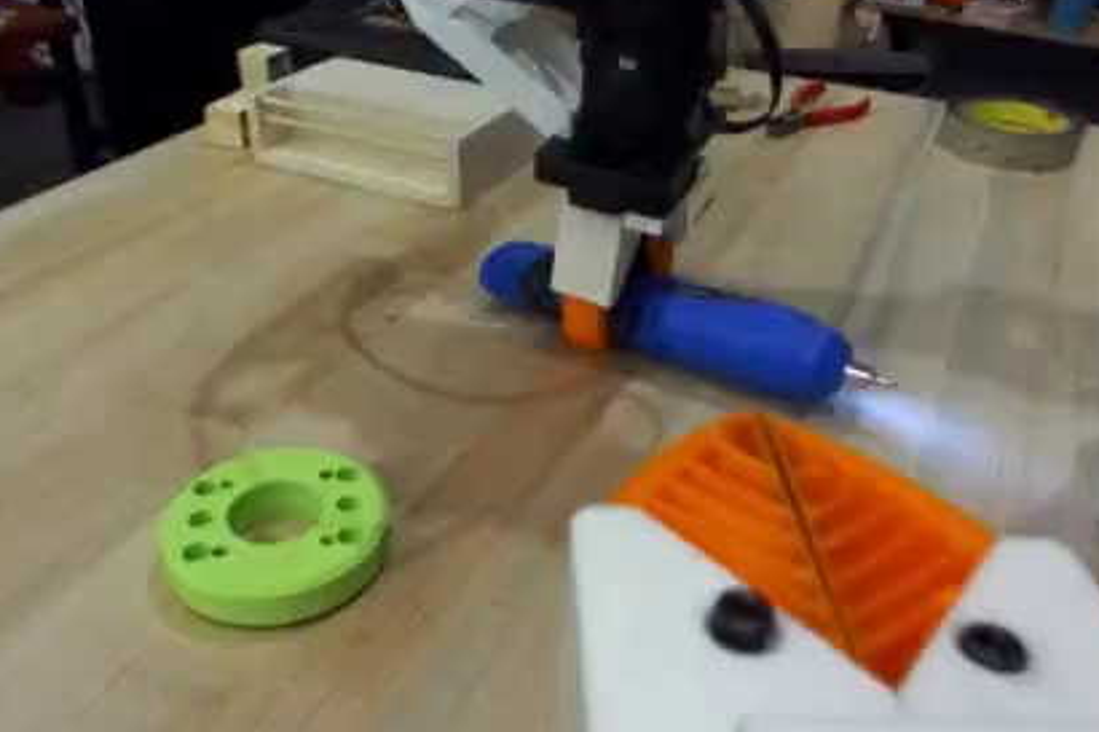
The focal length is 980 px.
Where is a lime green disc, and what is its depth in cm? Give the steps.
Position in the image: (274, 529)
Edges: (159, 537), (387, 537)
Span in pixels = 387 - 159 = 228 px
True span ≈ 8.7 cm
Depth = focal length × true span / span in pixels = 980 × 8.7 / 228 = 37.4 cm
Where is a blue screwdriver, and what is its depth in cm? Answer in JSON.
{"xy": [743, 341], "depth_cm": 48.6}
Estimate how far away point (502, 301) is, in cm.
54.8
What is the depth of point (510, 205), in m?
0.689
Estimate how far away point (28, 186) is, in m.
2.859
